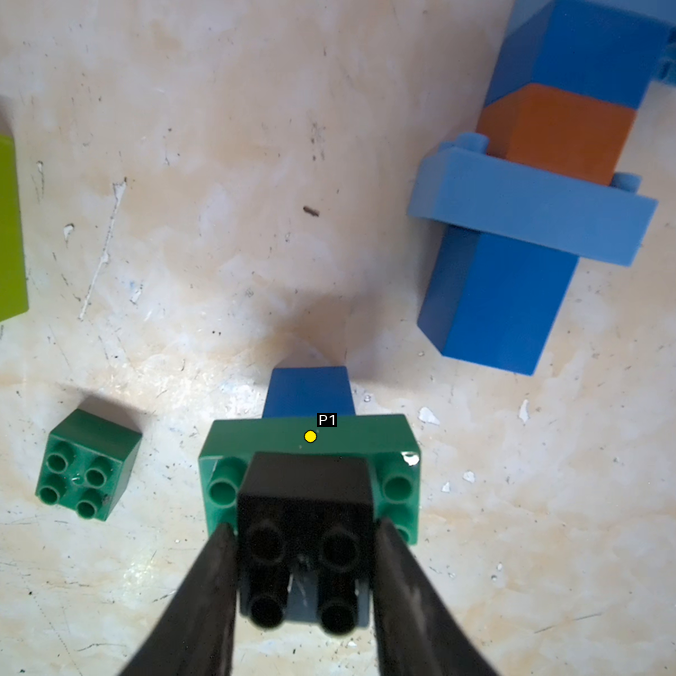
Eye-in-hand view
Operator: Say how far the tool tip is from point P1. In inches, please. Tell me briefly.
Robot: Looks like 1.0 in.
